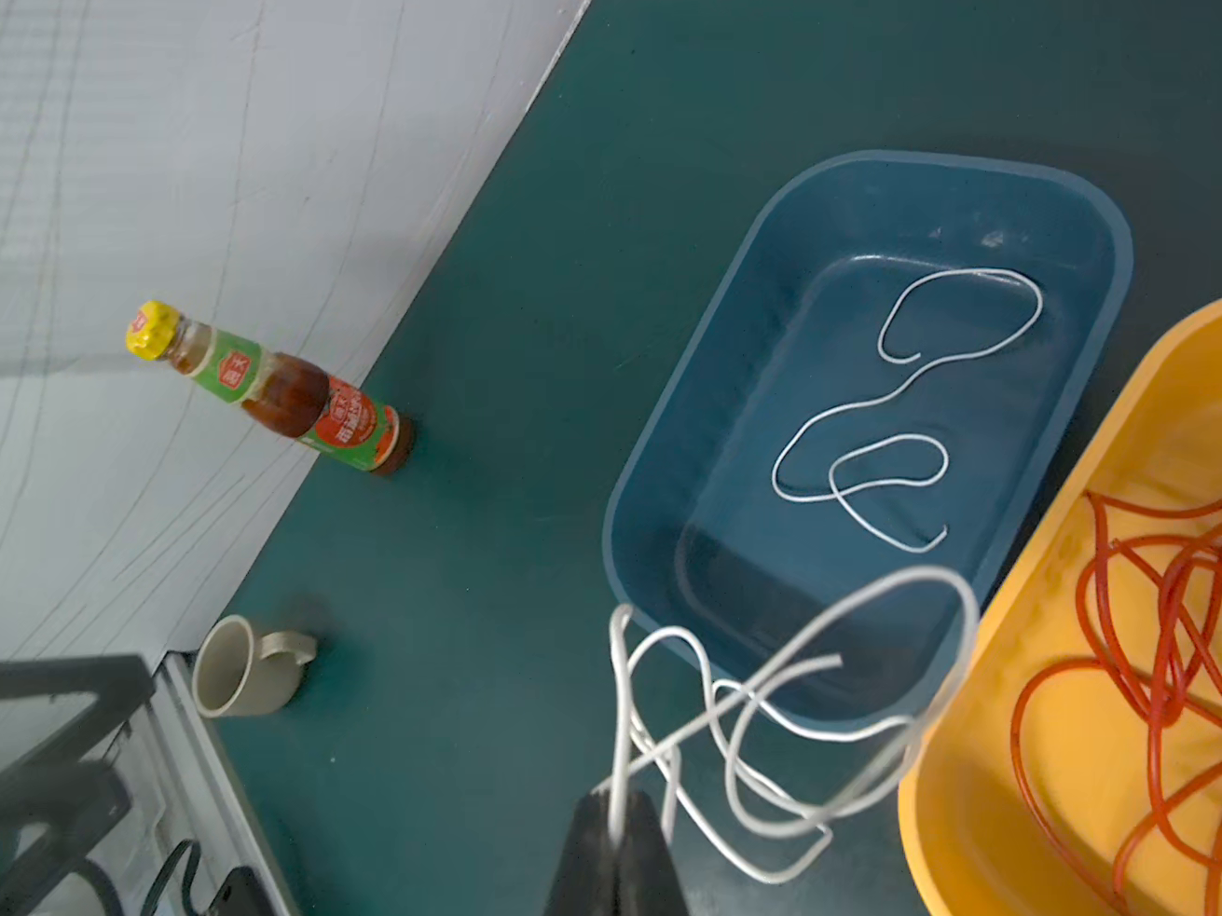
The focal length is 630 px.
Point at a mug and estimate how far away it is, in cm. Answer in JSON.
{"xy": [246, 675], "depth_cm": 43.8}
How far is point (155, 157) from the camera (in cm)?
43.0
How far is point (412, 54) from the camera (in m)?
0.51
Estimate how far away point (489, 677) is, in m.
0.40
